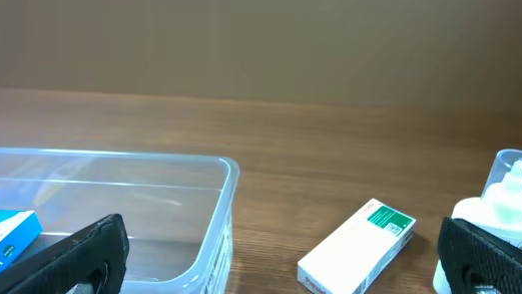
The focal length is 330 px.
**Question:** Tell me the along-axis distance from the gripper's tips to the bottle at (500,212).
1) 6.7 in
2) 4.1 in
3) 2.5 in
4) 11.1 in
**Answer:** 2

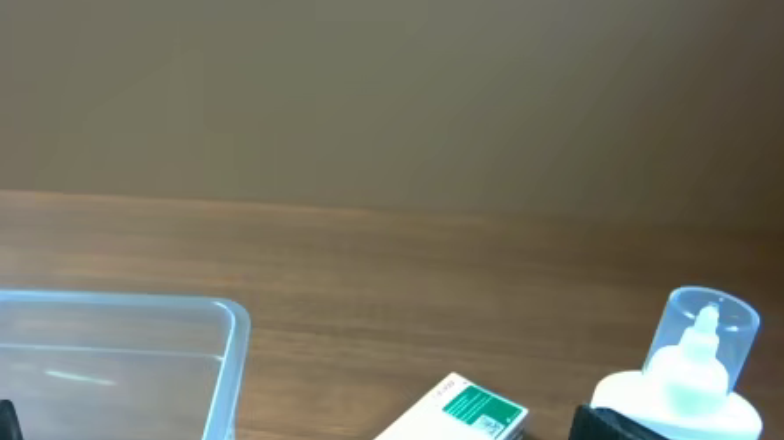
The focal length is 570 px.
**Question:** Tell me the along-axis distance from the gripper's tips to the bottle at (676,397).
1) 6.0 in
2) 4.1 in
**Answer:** 2

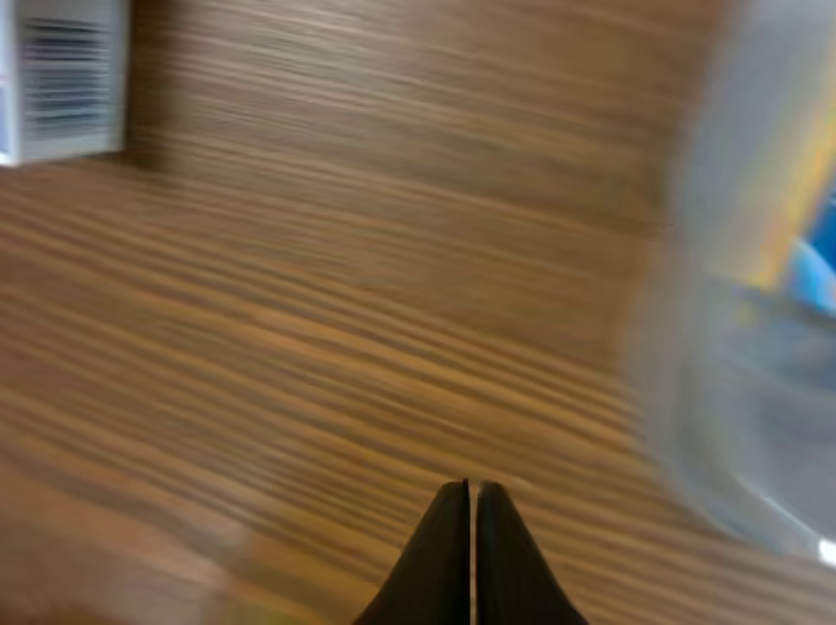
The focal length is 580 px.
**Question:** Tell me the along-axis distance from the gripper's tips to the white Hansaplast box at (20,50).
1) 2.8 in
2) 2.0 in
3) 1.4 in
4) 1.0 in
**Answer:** 1

